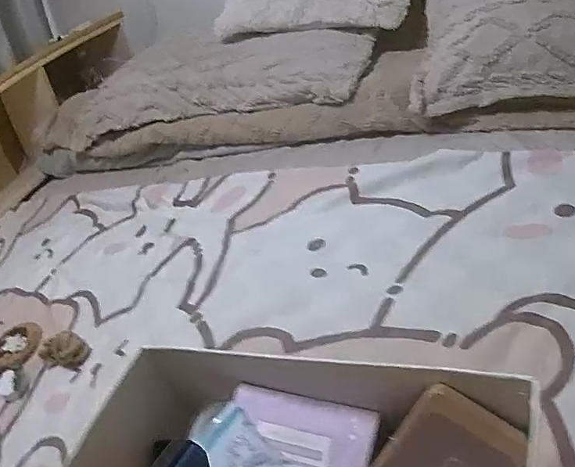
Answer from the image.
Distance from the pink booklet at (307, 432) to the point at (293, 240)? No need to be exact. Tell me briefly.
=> Estimated: 32 cm.
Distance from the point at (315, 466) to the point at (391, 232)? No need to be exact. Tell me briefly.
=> Estimated: 31 cm.
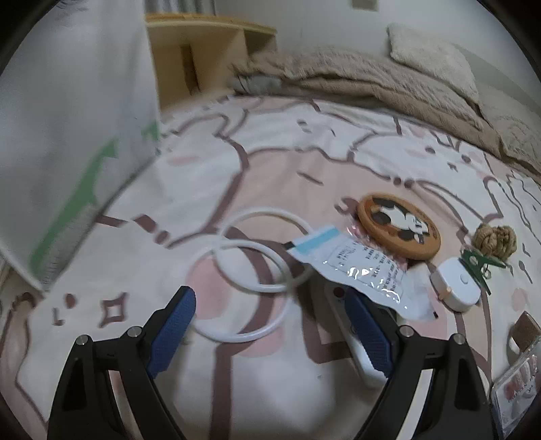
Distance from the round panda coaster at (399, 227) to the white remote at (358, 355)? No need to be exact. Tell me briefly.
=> Estimated: 12 cm.
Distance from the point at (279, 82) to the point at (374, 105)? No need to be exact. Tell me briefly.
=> Estimated: 28 cm.
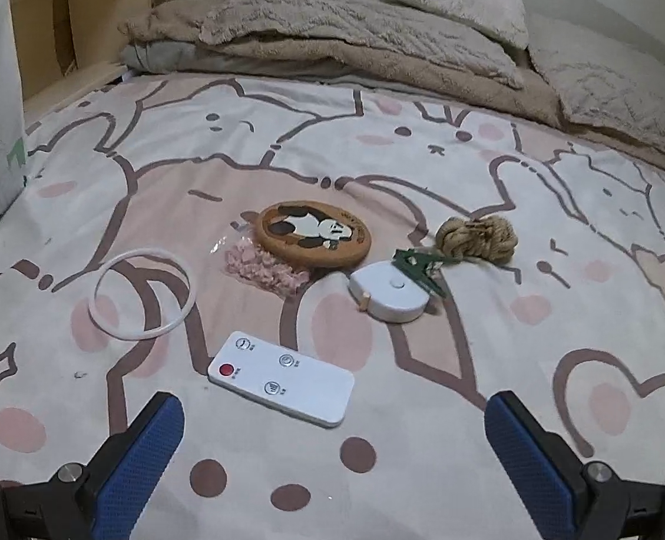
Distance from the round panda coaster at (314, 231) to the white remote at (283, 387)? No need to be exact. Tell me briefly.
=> Estimated: 14 cm.
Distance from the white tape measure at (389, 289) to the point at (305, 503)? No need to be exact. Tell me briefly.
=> Estimated: 15 cm.
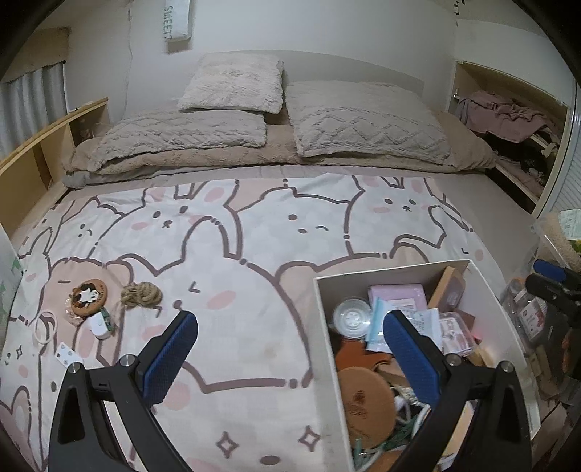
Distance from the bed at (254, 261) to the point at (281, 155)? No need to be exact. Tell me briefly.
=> Estimated: 43 cm.
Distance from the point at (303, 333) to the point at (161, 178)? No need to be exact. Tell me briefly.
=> Estimated: 63 cm.
